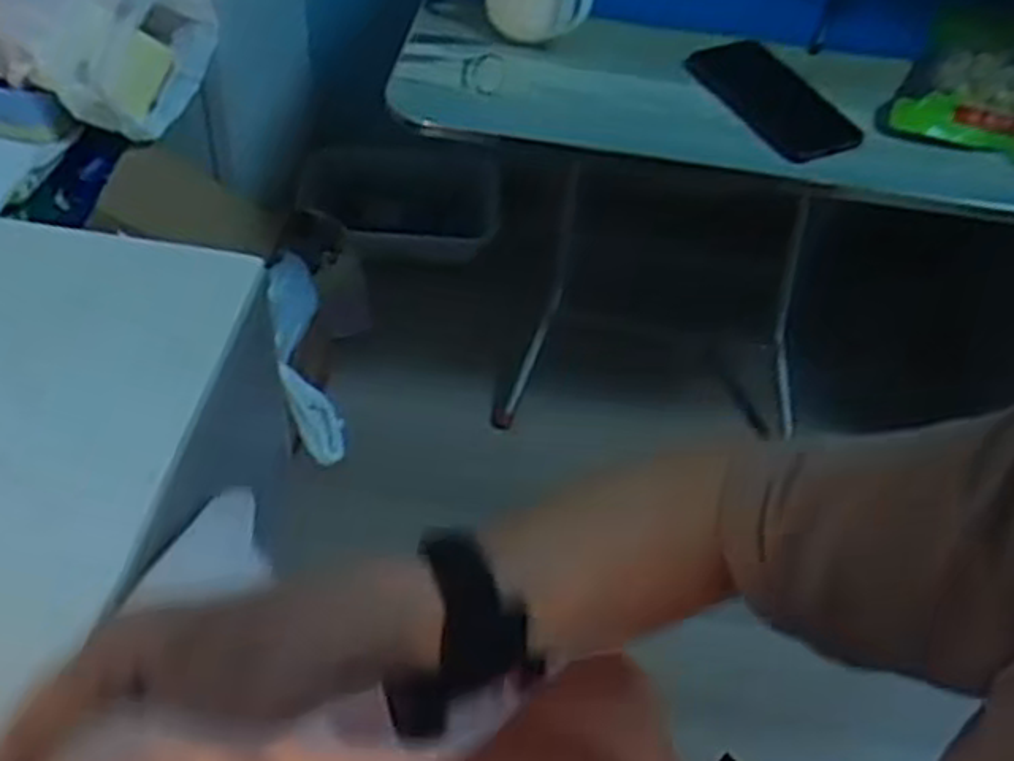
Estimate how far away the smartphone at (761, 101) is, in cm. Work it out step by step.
Edge pixels: (712, 46), (835, 154)
Real size parallel to the image plane: about 14.2 cm
Size in pixels = sqrt((835 - 712)^2 + (154 - 46)^2) = 164 px
Focal length: about 1060 px
Distance from the camera = focal length * real size / size in pixels = 1060 * 14.2 / 164 = 91.8 cm
